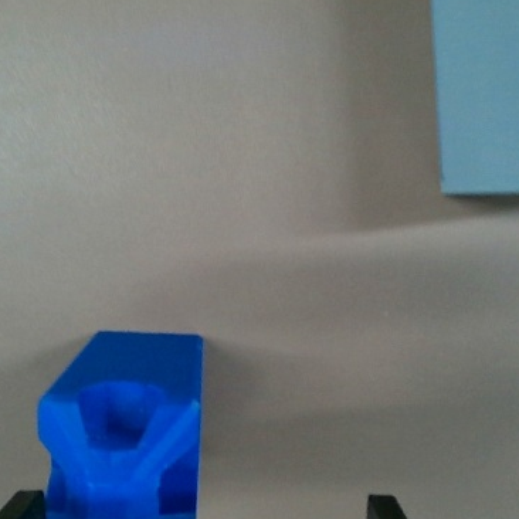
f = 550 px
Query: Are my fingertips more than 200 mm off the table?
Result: no
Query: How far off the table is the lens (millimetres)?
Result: 227
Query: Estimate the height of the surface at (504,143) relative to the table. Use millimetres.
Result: 52
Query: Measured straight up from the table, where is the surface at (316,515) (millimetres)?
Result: 0
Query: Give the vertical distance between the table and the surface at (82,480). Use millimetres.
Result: 92
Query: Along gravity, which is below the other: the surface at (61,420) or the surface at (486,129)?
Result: surface at (486,129)
